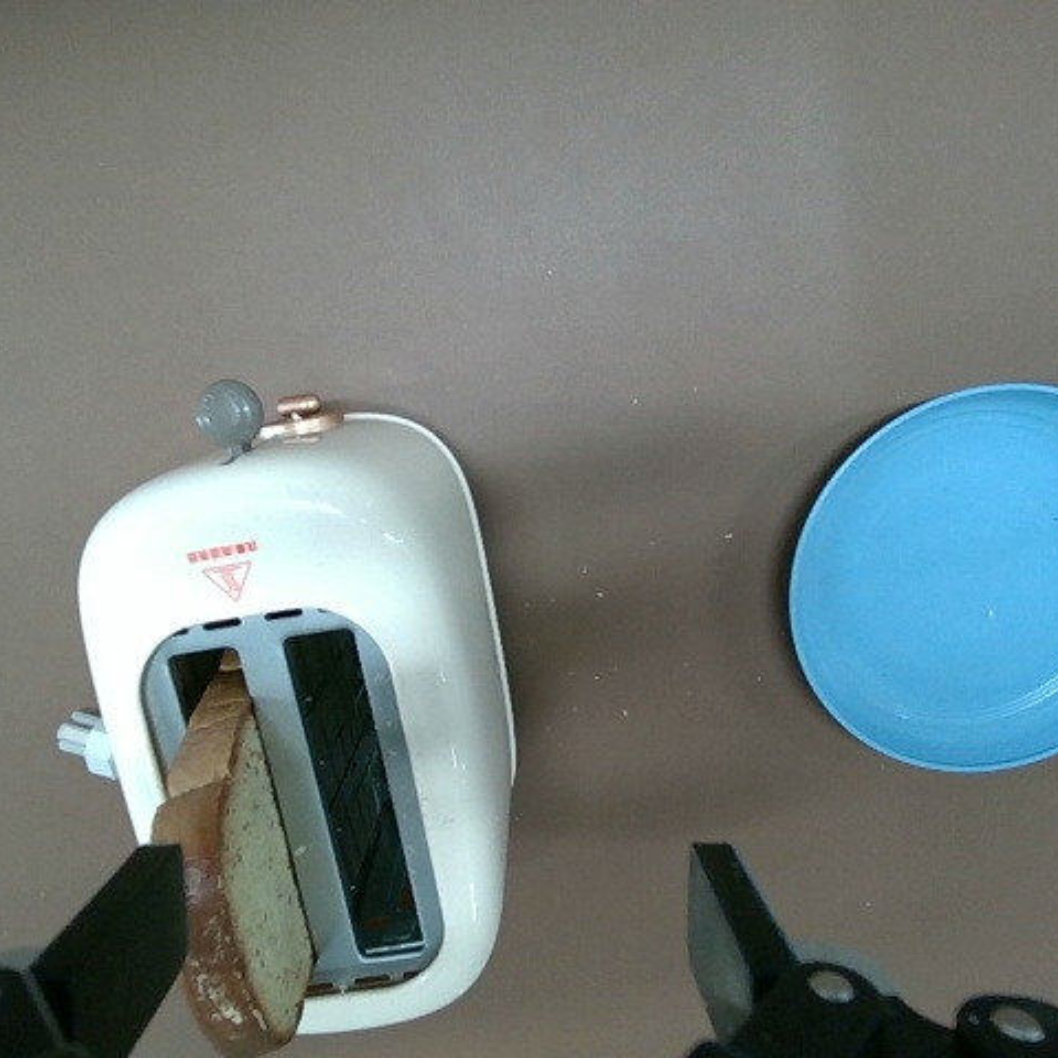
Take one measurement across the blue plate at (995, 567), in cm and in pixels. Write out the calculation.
Physical size ≈ 19.7 cm
Opposite edges: (990, 386), (990, 768)
Size in the image = 768 - 386 = 382 px
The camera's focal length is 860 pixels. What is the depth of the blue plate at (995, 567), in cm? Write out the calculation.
Distance = focal length * physical size / size in the image = 860 * 19.7 / 382 = 44.4 cm
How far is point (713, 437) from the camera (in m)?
0.43
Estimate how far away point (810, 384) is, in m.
0.42
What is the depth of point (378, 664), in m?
0.29
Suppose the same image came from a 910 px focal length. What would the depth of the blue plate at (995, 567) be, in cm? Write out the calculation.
Distance = focal length * physical size / size in the image = 910 * 19.7 / 382 = 46.9 cm
